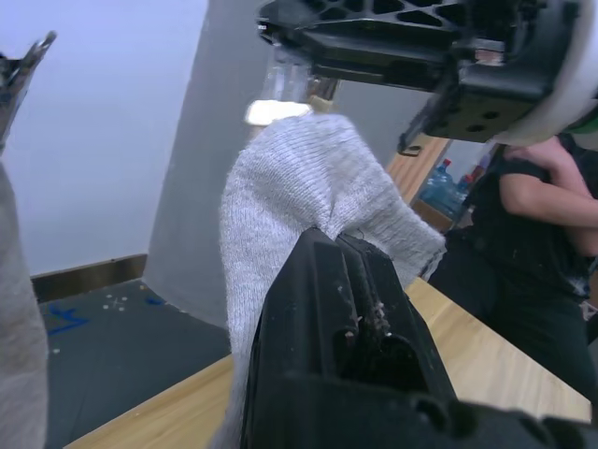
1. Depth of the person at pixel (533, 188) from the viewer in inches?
36.1 inches
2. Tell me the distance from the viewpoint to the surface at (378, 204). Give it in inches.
4.0 inches
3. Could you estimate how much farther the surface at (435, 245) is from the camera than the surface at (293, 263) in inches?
1.2 inches
